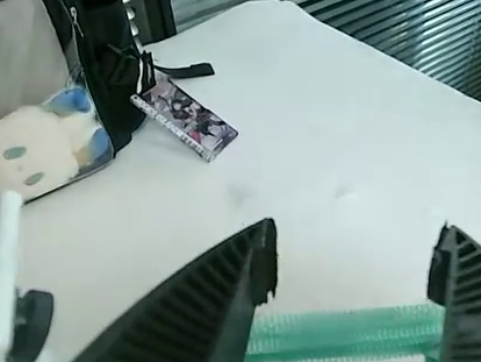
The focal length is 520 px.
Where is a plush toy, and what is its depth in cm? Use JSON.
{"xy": [42, 144], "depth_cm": 44.3}
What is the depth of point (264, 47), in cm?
70.0
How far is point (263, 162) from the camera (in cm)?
52.2
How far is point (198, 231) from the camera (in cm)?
45.3
